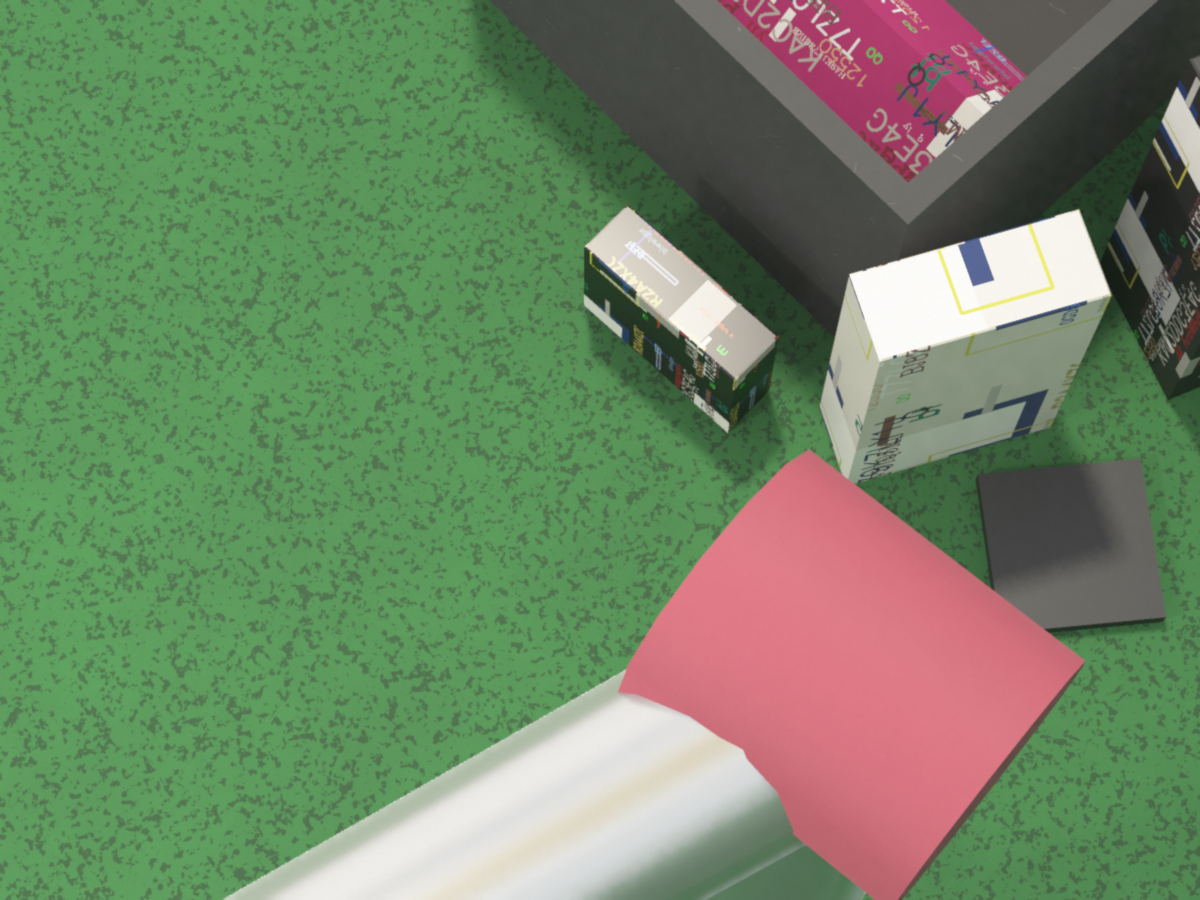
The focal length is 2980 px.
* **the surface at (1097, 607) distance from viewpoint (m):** 1.27
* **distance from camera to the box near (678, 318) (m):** 1.24
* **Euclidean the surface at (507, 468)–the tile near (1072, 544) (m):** 0.24
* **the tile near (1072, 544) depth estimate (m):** 1.27
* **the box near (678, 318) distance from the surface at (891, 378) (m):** 0.12
